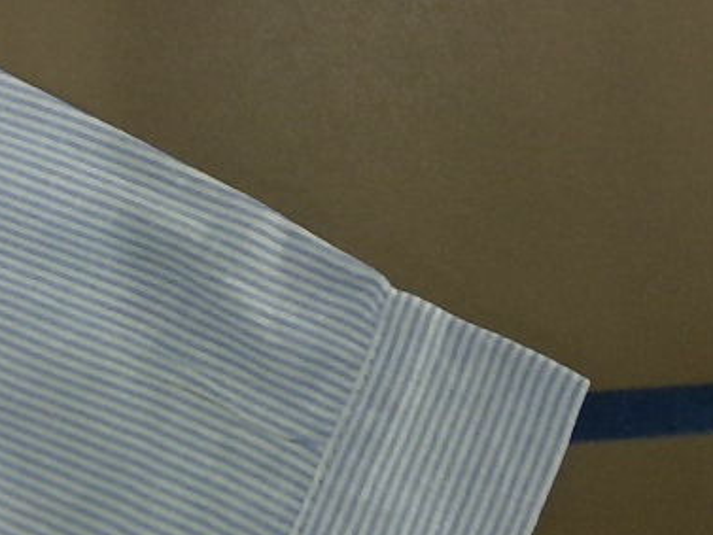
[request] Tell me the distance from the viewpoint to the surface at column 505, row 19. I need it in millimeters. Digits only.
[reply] 191
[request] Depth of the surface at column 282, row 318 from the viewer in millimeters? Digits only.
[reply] 180
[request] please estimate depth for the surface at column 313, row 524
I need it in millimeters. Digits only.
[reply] 174
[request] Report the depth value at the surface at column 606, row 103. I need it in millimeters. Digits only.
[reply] 187
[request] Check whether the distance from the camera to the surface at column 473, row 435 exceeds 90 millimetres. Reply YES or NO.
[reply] YES
